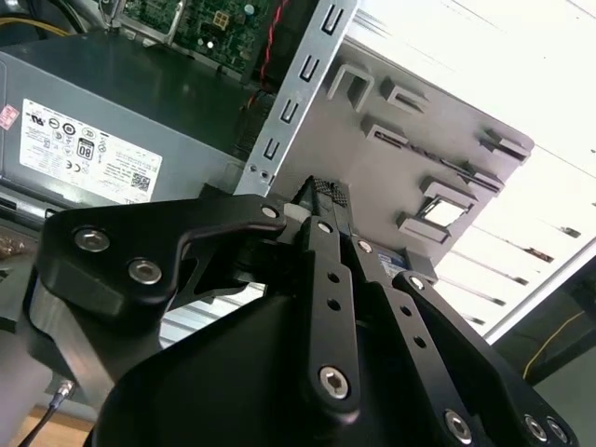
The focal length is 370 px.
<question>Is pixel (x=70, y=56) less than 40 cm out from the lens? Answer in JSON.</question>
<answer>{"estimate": true}</answer>
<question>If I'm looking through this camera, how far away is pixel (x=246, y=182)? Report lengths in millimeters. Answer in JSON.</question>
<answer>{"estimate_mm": 204}</answer>
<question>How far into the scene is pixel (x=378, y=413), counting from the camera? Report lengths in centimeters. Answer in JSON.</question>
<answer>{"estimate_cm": 7.2}</answer>
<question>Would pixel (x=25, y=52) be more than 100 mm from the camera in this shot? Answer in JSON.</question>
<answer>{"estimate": true}</answer>
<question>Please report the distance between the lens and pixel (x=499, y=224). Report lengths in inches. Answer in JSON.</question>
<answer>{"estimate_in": 16.1}</answer>
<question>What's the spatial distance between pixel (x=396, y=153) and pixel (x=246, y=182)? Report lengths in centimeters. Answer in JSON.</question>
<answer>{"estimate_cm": 20.7}</answer>
